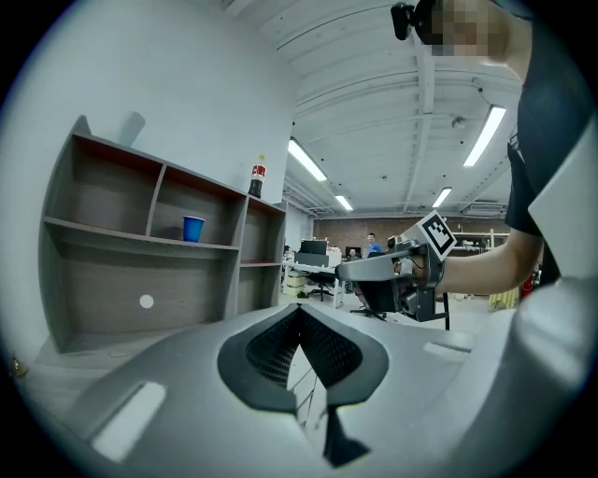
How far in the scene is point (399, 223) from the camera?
15.607 ft

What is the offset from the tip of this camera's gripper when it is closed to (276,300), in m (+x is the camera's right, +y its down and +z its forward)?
(-0.132, 0.287, 0.602)

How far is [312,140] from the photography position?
2100 mm

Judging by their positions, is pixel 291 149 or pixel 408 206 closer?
pixel 291 149

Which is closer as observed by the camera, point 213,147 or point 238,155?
point 213,147

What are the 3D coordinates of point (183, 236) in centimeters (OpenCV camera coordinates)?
(-37.5, 0.0, 38.3)

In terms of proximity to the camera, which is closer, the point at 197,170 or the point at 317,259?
the point at 197,170

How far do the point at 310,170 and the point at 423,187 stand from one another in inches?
120.35

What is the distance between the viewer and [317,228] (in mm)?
5810

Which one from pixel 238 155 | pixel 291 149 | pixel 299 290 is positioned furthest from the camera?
pixel 299 290

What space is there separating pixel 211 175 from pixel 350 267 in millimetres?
638

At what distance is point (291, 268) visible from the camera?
3.381 meters

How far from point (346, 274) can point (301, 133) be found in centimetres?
260.5

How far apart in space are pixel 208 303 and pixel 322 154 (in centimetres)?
293.3

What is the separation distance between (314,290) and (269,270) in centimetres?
274.8

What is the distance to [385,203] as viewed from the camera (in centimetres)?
430.2

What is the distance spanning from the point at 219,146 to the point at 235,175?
0.158m

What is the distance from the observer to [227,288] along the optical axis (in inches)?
20.71

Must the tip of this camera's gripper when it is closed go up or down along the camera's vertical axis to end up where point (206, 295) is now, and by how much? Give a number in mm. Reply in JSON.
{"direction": "down", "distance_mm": 195}

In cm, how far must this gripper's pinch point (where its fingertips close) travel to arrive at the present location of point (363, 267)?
10.2

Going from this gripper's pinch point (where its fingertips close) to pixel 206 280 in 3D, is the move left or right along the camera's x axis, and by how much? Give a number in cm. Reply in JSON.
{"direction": "left", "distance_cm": 39.3}

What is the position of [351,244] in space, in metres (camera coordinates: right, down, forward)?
(2.072, 0.295, 5.365)

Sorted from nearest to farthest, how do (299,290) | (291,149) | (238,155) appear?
(238,155)
(291,149)
(299,290)

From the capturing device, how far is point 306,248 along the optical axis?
3133 mm

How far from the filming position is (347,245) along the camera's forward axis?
5.419 m

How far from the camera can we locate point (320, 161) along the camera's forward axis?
280.4 cm

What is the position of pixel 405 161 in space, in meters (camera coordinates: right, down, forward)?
(2.127, -1.527, 2.246)
